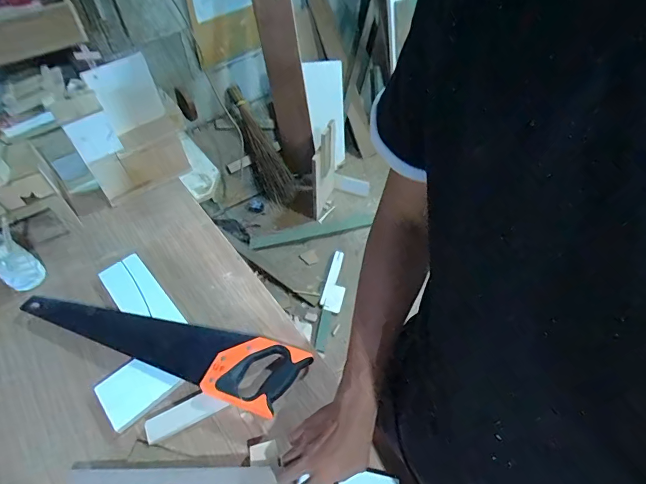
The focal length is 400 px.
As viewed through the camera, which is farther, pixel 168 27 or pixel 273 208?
pixel 273 208

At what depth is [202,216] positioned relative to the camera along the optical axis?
0.856 metres

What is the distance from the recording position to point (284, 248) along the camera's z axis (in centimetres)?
170.9

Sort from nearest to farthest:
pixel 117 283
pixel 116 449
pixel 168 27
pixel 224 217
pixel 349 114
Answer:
pixel 116 449 < pixel 117 283 < pixel 168 27 < pixel 224 217 < pixel 349 114

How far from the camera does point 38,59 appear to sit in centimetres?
106.5

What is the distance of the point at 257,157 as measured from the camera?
1861 millimetres

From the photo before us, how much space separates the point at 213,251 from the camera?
0.808 m

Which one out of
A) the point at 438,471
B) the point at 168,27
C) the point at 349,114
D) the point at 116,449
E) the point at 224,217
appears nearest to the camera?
the point at 438,471

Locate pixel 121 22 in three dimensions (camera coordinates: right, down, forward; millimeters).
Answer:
(-595, -651, 1178)

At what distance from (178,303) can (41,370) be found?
23.5cm

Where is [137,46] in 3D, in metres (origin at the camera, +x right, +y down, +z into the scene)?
(-0.620, -0.652, 1.328)

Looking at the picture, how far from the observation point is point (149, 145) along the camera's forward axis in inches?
33.80

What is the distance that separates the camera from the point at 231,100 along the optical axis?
68.79 inches

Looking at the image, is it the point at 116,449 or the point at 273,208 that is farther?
the point at 273,208

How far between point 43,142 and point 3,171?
0.837 feet

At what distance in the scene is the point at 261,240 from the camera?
1715 mm

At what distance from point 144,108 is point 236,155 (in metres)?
0.913

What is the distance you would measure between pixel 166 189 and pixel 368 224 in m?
1.062

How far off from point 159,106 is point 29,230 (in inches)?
15.09

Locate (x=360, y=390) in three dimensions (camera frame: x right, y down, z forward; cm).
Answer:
(4.5, 17.7, 47.3)

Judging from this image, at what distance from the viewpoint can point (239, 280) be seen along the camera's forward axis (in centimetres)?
76.0

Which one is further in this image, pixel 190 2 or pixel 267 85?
pixel 267 85

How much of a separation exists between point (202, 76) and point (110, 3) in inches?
20.81
